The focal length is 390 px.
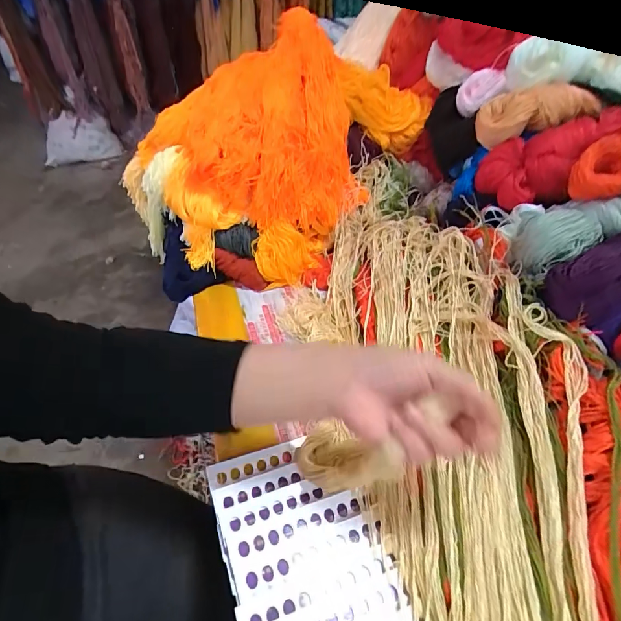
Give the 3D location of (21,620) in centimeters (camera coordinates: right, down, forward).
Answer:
(-22.0, 23.5, 29.8)

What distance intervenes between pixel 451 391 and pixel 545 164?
1.130 feet

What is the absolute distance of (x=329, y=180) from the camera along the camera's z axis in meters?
0.606

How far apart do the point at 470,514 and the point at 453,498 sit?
17 mm

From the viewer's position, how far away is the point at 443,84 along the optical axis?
2.231ft

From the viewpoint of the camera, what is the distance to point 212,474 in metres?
0.387

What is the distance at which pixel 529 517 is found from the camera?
1.081 feet

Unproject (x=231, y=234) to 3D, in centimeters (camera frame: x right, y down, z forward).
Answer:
(-11.8, -11.3, 58.5)

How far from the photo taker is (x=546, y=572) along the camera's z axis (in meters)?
0.302

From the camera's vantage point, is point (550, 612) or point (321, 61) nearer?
point (550, 612)

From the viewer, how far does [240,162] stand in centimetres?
54.9

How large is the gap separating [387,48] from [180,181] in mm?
519

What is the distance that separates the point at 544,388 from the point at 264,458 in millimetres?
283

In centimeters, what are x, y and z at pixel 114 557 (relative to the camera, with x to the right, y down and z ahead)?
(-19.9, 25.1, 40.0)

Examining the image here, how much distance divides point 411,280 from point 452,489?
10.11 inches

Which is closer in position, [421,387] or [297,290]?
[421,387]

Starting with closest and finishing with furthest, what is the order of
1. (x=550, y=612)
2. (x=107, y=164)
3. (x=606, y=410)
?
(x=550, y=612) → (x=606, y=410) → (x=107, y=164)

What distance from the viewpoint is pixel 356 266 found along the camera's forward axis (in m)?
0.584

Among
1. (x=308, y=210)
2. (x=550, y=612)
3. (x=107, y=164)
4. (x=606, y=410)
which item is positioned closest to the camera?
(x=550, y=612)

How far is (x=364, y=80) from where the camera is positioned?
66.0 centimetres

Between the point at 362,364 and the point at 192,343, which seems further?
the point at 192,343

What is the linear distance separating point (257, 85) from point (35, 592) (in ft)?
2.134

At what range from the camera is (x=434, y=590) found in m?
0.314
